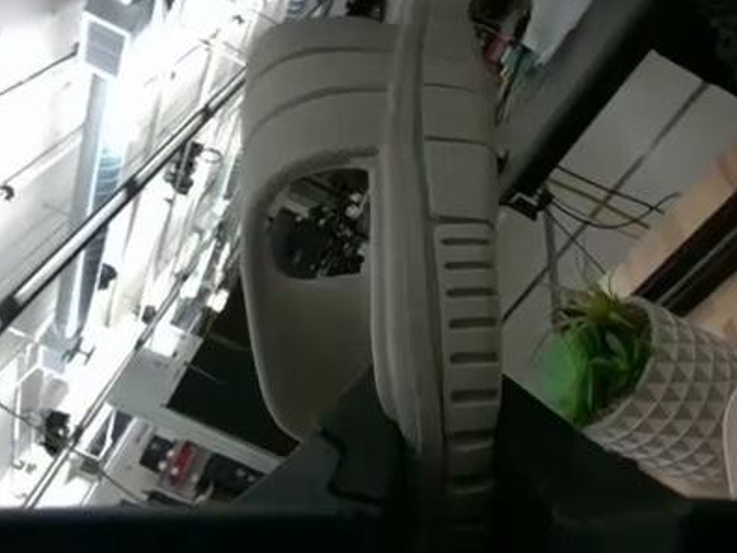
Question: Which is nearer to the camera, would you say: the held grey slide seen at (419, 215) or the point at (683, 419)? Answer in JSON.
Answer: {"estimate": "held grey slide seen at (419, 215)"}

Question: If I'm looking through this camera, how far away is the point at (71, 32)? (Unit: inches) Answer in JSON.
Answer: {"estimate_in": 139.1}

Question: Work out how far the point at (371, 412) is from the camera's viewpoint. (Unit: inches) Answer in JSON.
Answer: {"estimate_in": 3.2}

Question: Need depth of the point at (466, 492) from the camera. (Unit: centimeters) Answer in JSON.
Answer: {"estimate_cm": 8.3}

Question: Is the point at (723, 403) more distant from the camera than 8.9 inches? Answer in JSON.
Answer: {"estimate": true}

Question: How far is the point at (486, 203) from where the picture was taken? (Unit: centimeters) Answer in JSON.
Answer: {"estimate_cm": 8.7}

